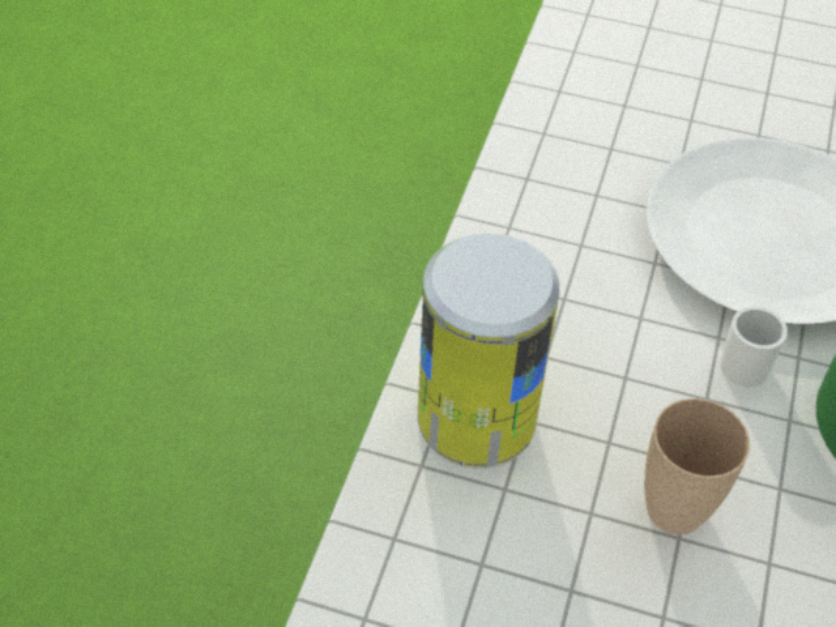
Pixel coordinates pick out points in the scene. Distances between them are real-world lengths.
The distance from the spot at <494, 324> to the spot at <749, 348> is 0.183 metres.
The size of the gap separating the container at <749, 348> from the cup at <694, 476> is 0.072 metres.
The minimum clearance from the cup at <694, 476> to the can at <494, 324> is 0.061 metres.
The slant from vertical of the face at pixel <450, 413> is 0°.
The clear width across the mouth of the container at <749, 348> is 0.026 metres.
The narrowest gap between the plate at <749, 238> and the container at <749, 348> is 0.014 metres.
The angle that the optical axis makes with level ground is 50°.
